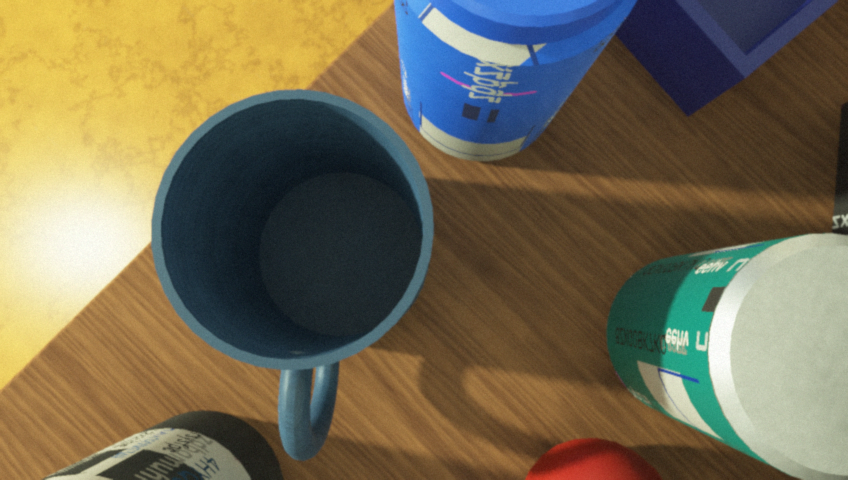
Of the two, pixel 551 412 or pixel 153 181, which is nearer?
pixel 551 412

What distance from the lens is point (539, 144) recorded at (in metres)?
0.295

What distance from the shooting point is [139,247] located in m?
1.053

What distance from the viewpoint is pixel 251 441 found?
26.7cm

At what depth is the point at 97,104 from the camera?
3.533 ft

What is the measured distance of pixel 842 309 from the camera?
17.8cm

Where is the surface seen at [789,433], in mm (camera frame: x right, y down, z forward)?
(105, 56, 175)

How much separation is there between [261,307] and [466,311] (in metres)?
0.094

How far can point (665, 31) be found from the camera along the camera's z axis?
10.46 inches

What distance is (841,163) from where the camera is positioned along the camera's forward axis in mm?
290

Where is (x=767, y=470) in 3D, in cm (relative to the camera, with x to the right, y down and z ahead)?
(15.8, 10.6, 28.1)

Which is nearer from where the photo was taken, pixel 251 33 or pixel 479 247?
pixel 479 247

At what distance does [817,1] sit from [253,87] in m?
0.969

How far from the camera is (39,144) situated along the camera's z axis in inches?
42.12

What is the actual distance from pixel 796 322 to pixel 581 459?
9.9cm

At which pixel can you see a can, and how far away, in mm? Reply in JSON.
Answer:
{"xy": [745, 348], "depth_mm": 177}

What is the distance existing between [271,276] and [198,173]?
0.322ft

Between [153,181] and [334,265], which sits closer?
[334,265]
